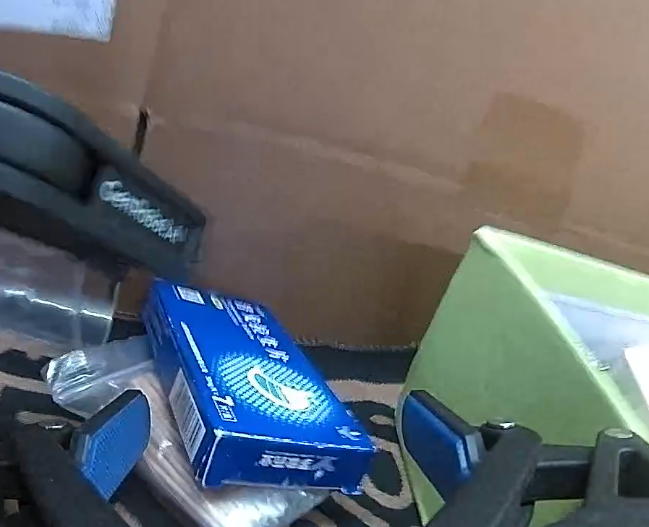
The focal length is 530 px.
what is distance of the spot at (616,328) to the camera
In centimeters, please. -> 22.0 centimeters
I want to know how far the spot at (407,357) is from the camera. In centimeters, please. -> 28.1 centimeters
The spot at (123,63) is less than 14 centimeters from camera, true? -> nope
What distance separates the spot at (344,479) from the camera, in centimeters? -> 15.1 centimeters
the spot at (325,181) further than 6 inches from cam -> yep
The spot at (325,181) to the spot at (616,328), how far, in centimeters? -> 15.0 centimeters
